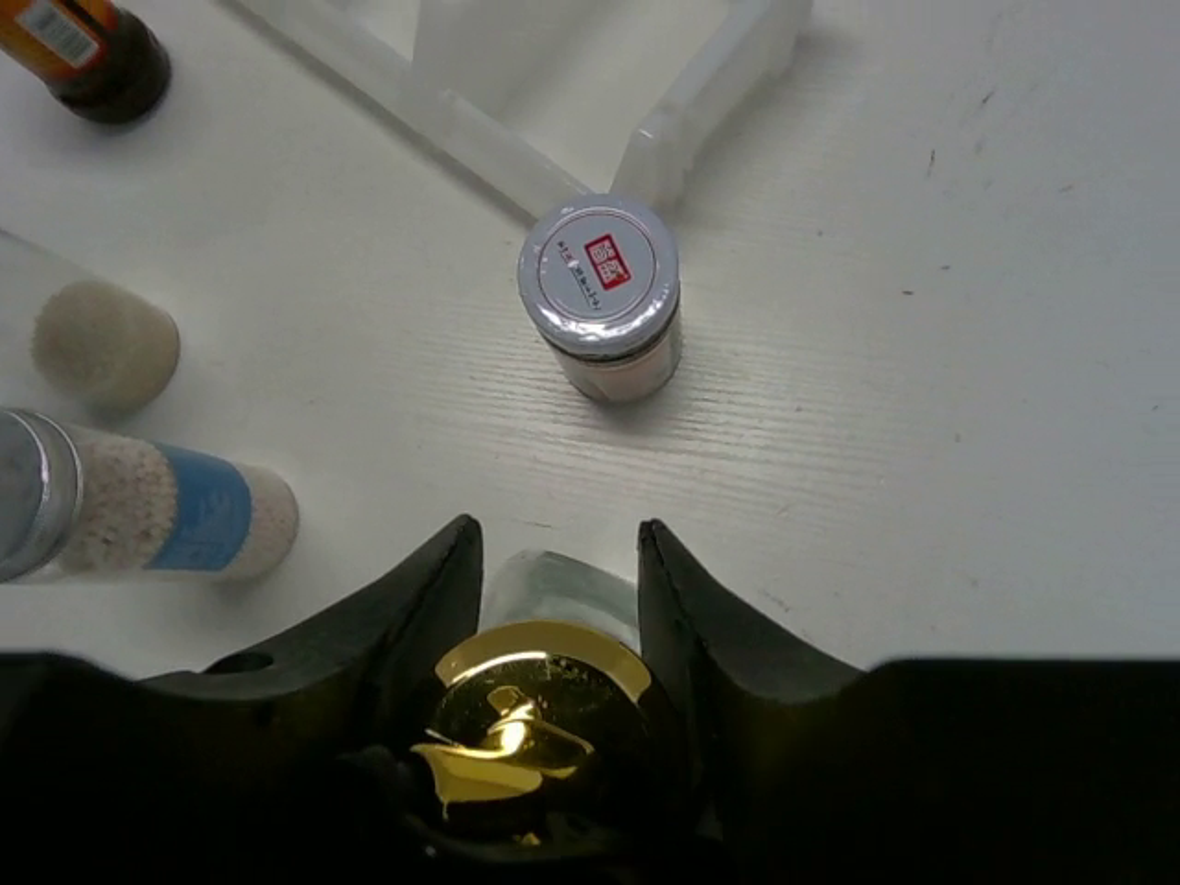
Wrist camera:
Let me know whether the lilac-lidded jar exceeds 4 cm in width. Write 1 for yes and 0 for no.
1

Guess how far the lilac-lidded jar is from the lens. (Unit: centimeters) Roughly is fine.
roughly 27 cm

